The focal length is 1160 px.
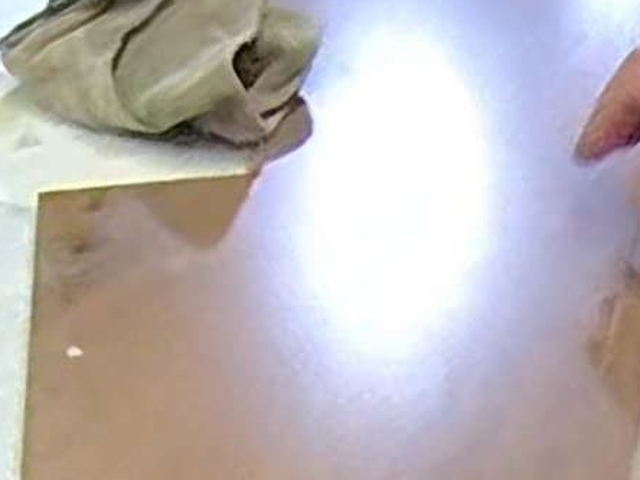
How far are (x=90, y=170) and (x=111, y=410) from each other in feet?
0.746

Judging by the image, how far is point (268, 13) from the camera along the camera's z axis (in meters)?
0.722

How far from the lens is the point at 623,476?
48.9 centimetres

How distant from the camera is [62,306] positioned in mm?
564

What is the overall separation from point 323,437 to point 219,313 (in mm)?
101

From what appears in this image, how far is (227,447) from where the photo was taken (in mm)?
503

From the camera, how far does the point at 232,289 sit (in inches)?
23.58

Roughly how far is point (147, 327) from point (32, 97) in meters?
0.256

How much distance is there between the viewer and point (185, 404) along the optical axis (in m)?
0.525

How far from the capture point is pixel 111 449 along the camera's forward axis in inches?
19.32

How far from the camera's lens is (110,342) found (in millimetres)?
555

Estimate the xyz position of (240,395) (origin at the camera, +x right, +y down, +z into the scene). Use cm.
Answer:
(-3.7, 7.1, 53.1)

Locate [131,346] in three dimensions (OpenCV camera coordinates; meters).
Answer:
(-0.091, 0.051, 0.554)

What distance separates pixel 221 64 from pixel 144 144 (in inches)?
3.70

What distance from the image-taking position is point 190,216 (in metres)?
0.648

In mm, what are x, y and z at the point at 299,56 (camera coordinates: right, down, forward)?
(-13, -115, 725)

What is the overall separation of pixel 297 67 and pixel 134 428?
0.299 metres

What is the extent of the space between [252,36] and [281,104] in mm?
51
